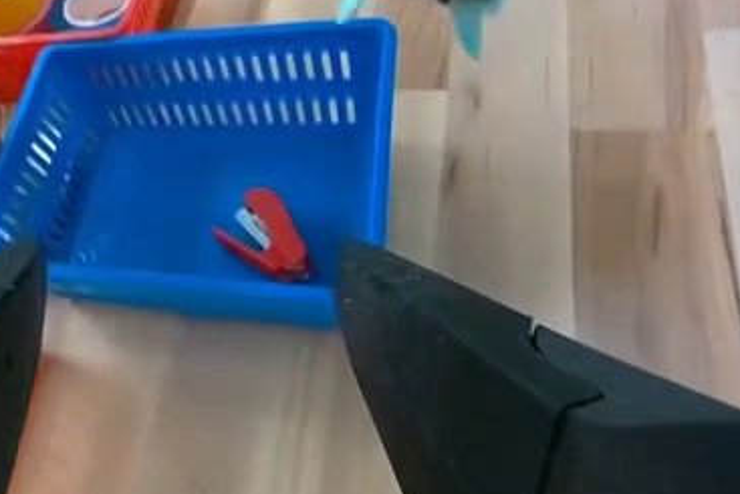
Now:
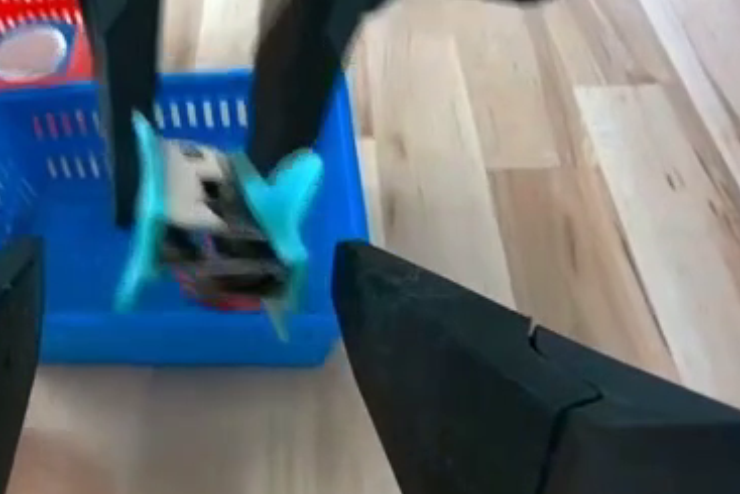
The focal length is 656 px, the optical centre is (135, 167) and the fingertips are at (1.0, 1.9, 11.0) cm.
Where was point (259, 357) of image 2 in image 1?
[284, 318]
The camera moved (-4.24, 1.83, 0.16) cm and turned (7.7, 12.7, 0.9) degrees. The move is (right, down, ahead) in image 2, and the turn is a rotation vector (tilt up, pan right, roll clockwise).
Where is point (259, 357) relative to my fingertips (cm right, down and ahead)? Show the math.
Match in image 1: (284, 318)
Lens distortion: small
With the camera's turn undone = (284, 318) rotated by (-7.7, -12.7, -0.9) degrees = (142, 408)
Parallax in x = 142 - 259 = -117 px
Pixels from centre = 142 - 135 = 7 px
Depth = (focal length · move right - pixels from centre · move ahead) / parallax = (656 · (-4.24) - 7 · 0.16) / (-117) = (-2781.44 - 1.12) / (-117) = -2782.56 / (-117) = 23.8 cm
Right of the camera = (x - centre x) · depth / focal length = (259 - 135) · 23.8 / 656 = 4.5 cm
Down from the camera = (y - centre y) · depth / focal length = (357 - 167) · 23.8 / 656 = 6.9 cm
Offset = (right, down, depth) - fingertips = (4.5, 6.9, 23.8) - (1.0, 1.9, 11.0) = (3.5, 5.0, 12.8) cm
Between the fingers? no
